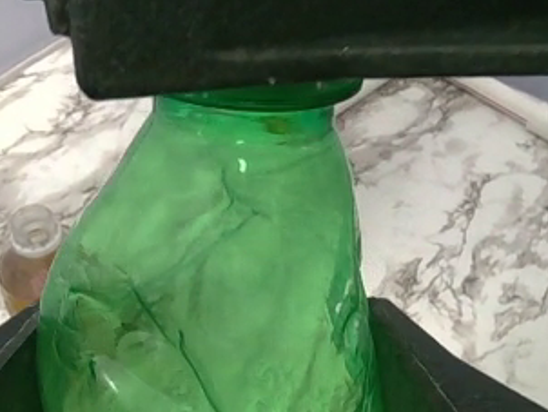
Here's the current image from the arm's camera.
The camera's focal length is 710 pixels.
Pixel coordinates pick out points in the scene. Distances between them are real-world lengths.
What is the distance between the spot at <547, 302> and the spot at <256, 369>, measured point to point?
59.1 cm.
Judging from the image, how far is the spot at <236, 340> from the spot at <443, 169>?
67.0 cm.
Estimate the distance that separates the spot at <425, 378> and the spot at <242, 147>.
4.1 cm.
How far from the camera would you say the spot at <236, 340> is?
10.6 cm.
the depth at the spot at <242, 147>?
10.2 cm.
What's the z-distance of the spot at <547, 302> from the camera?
64.0 cm.
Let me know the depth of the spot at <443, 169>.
74.8 cm.
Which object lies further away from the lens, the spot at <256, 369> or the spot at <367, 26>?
The spot at <256, 369>.
